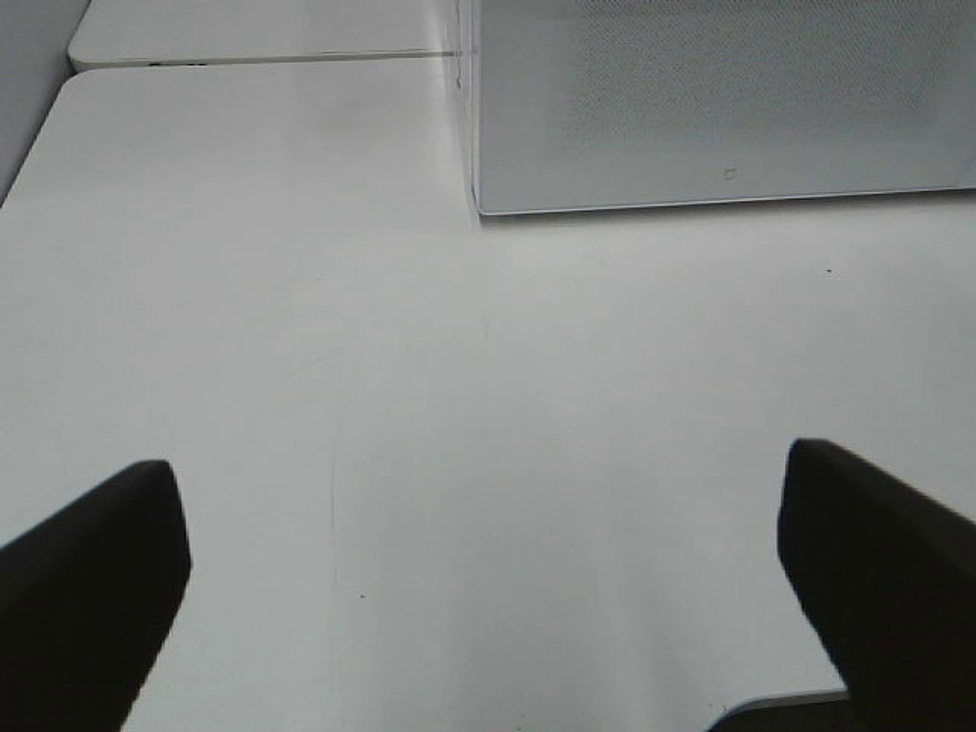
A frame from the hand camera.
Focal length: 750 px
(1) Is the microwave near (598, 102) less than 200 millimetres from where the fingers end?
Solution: Nope
